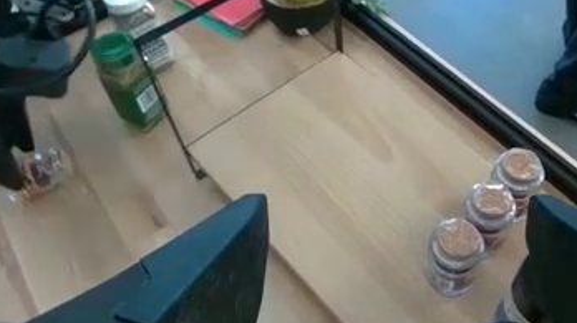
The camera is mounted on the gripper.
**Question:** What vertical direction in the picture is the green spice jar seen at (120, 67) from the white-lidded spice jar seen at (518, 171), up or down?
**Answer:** Up.

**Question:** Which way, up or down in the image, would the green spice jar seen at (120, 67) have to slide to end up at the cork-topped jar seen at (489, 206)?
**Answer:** Down.

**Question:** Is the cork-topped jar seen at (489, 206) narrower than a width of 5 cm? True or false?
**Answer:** True.

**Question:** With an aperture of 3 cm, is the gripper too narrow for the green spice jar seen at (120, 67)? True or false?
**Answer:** True.

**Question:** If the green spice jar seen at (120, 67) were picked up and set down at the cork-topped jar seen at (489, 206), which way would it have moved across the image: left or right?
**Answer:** Right.

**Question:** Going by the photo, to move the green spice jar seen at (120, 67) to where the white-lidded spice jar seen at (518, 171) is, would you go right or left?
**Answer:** Right.

